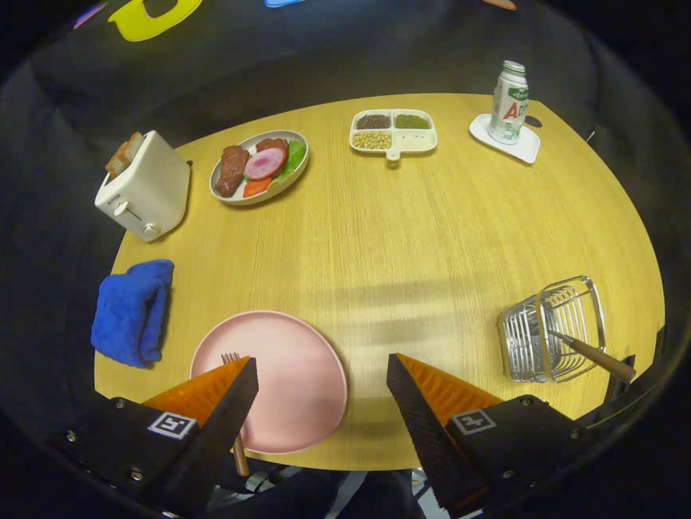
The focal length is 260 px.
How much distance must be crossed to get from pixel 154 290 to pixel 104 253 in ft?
1.393

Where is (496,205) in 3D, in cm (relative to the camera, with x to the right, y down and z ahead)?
(22.2, -9.0, 33.0)

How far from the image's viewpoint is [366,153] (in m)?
0.433

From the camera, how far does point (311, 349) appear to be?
26.3 cm

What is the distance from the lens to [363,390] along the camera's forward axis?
24.3 centimetres

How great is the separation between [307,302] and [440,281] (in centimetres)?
15.8

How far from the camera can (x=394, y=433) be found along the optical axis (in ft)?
0.695

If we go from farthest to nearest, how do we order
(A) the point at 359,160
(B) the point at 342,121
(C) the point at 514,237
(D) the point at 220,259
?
(B) the point at 342,121
(A) the point at 359,160
(D) the point at 220,259
(C) the point at 514,237

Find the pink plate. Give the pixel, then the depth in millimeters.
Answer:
(287, 386), 252 millimeters

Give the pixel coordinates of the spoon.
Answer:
(594, 356)

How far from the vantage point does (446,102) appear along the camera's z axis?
0.511 m

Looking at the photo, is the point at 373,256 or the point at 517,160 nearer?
the point at 373,256

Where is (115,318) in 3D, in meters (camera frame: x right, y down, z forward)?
(-0.349, 0.105, 0.275)

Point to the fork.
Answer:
(232, 358)

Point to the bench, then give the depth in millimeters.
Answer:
(414, 233), 330 millimeters

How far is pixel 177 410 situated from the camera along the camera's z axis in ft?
0.231

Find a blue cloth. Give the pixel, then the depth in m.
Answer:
(130, 322), 0.269 m

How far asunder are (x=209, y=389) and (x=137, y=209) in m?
0.407

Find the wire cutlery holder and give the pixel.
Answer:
(549, 324)

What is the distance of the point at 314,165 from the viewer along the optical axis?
440 millimetres

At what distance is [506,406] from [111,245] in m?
0.818

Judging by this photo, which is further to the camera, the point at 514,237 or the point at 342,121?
the point at 342,121

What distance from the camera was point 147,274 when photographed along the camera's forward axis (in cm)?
32.5
